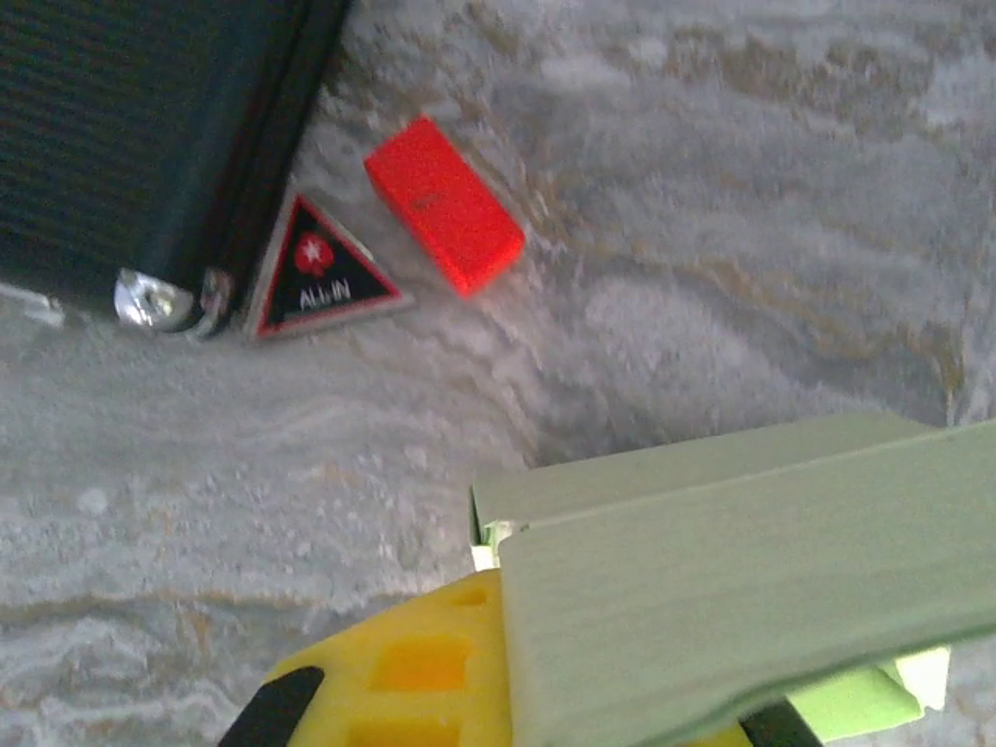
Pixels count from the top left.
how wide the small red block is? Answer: 3.2 centimetres
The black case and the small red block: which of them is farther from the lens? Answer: the small red block
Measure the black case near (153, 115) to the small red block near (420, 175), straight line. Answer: 8.5 centimetres
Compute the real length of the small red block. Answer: 6.2 centimetres
